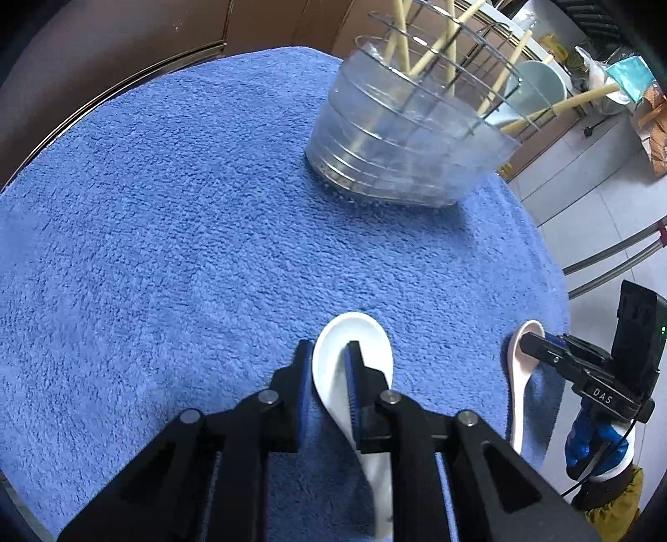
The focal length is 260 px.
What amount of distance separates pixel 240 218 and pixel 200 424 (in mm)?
144

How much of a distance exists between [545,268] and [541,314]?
83 millimetres

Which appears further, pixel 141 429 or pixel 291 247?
pixel 291 247

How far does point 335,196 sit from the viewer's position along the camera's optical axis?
8.27 inches

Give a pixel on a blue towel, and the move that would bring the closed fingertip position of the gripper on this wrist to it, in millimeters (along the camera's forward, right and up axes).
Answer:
(167, 209), offset (25, -119, 87)

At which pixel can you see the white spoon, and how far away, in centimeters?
[334, 334], 12.1 centimeters

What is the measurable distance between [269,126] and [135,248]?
0.172 metres

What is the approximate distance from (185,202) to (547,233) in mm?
1056

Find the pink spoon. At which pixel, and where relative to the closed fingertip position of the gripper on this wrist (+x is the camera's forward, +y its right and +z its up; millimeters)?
(519, 388), offset (63, 198, -78)

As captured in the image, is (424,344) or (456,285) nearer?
(424,344)

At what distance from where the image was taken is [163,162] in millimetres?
166

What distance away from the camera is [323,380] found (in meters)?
0.105

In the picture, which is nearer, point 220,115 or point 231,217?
point 231,217

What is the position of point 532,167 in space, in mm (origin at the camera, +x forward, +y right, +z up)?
(683, 785, 439)

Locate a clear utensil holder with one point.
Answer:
[400,159]

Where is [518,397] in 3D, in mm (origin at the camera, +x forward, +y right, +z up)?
(190, 196, -121)

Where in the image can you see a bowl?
(538, 84)

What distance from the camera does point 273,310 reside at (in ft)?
0.521

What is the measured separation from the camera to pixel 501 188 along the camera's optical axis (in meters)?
0.269

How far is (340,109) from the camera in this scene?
145 millimetres

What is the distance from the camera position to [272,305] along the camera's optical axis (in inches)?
6.31

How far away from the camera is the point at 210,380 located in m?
0.130
